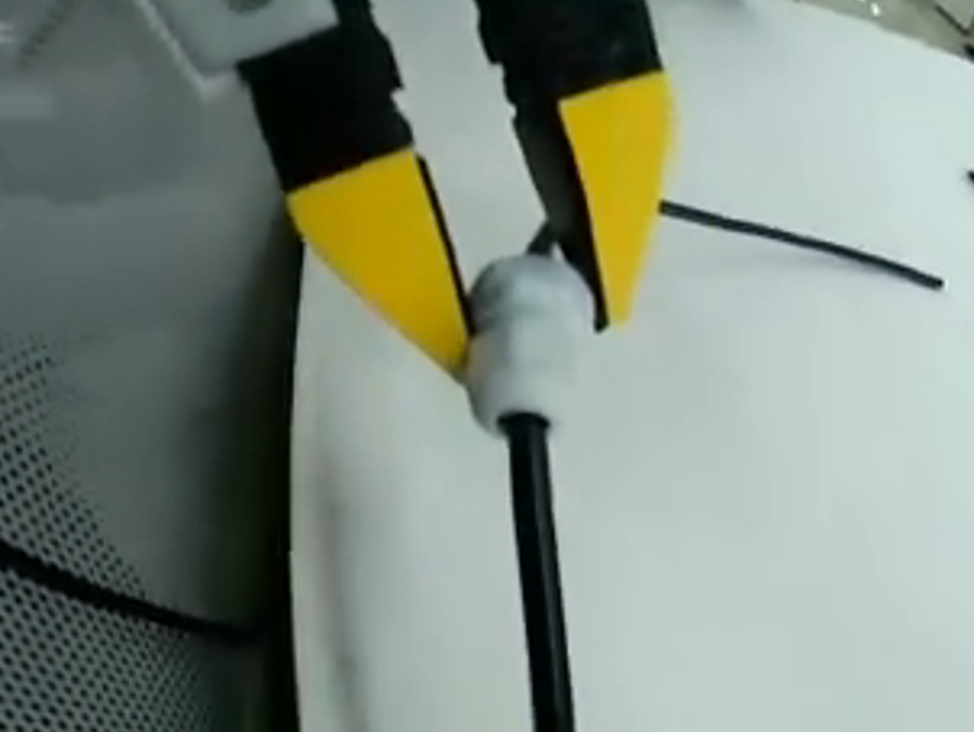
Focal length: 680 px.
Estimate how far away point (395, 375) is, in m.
0.225
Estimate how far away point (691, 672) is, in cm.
19.7
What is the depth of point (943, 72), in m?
0.512
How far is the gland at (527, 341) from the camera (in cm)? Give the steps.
Physical size ≈ 2.0 cm
Opposite edges: (472, 337), (587, 346)
Apparent size = √((587 − 472)² + (346 − 337)²) = 115 px
Distance = focal length × physical size ÷ apparent size = 680 × 2.0 ÷ 115 = 11.8 cm
